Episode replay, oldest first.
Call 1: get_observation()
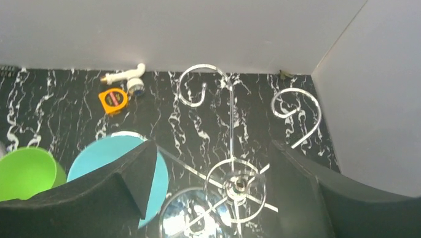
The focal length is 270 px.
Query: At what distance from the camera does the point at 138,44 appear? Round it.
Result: Approximately 23in
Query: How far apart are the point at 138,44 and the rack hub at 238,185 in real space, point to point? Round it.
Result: Approximately 15in
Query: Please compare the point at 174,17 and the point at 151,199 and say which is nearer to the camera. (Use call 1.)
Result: The point at 151,199
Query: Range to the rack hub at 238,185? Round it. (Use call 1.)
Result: Approximately 22in
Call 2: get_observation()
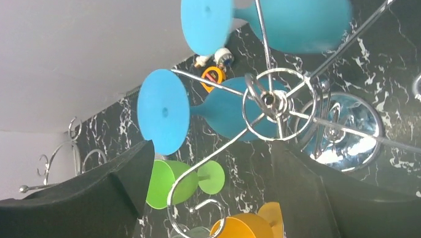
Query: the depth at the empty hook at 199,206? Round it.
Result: Approximately 24in
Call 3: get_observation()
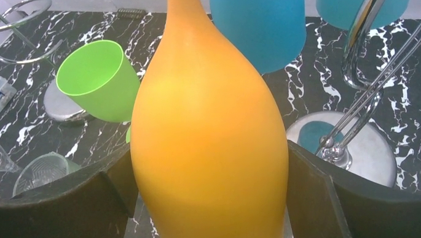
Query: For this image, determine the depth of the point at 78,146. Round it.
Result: Approximately 18in
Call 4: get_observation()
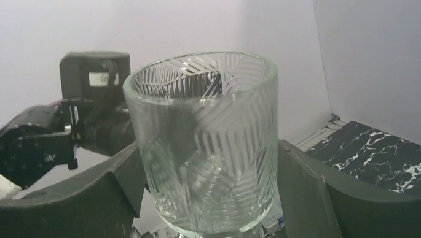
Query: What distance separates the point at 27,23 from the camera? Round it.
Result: Approximately 20in
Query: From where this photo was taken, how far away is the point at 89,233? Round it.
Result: Approximately 3in
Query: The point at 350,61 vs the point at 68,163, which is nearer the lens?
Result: The point at 68,163
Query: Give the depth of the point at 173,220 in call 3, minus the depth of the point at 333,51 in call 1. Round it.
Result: -21in
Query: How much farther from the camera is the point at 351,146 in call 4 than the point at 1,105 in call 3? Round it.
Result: 8in
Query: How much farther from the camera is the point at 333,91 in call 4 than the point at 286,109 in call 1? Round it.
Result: 8in
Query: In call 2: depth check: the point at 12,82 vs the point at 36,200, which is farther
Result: The point at 12,82
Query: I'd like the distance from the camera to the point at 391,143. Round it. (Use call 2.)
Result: Approximately 16in
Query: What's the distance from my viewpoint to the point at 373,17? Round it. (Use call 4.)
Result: Approximately 25in
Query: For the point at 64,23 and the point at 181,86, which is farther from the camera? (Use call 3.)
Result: The point at 64,23
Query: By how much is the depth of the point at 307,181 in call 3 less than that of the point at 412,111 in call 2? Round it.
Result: 12in
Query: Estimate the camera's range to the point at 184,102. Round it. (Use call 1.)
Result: Approximately 25in
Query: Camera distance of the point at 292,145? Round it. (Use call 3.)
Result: Approximately 5in
